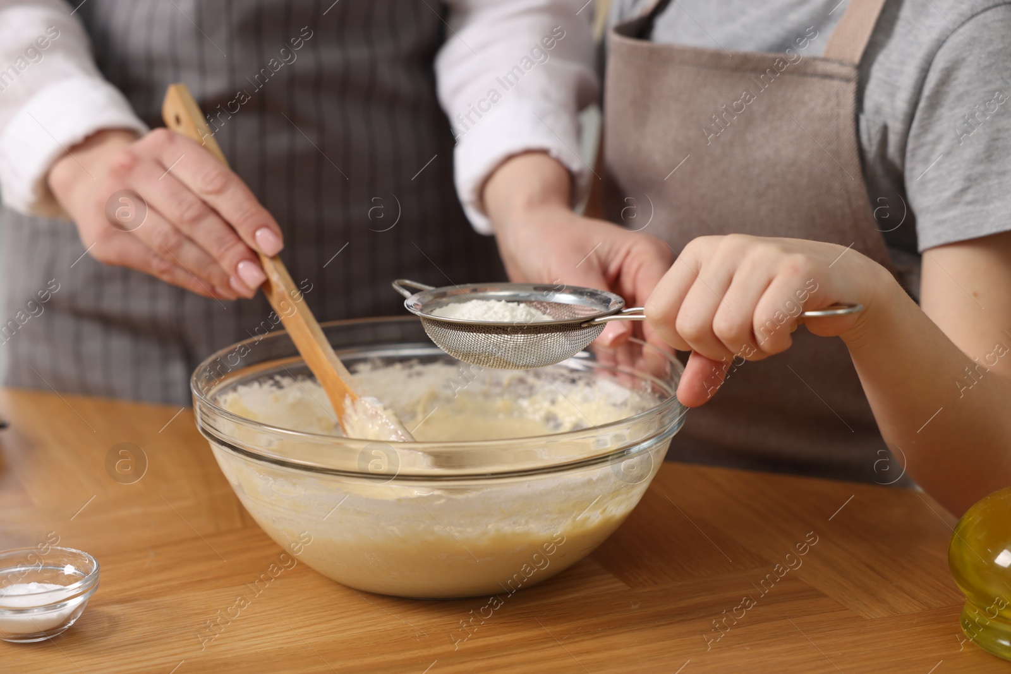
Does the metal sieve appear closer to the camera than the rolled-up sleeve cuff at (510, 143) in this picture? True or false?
true
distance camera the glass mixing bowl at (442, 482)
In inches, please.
That's 22.6 inches.
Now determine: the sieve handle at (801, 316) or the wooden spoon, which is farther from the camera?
The wooden spoon is more distant.
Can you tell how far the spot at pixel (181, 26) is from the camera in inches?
Close to 35.5 inches.
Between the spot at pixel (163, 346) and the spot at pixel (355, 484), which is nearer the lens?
That would be the spot at pixel (355, 484).
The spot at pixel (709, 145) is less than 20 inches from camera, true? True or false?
false
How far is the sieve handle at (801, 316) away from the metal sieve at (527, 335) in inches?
Looks like 5.3 inches.
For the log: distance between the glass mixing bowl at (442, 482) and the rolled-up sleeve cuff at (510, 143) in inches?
About 14.0 inches, straight-line.
